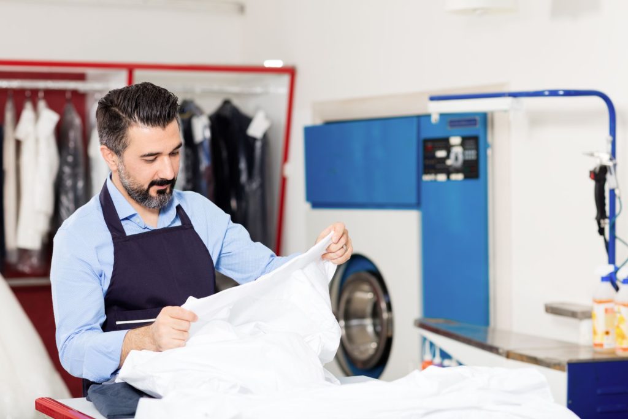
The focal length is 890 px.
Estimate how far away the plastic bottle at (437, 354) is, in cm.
402.1
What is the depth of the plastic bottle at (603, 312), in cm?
317.0
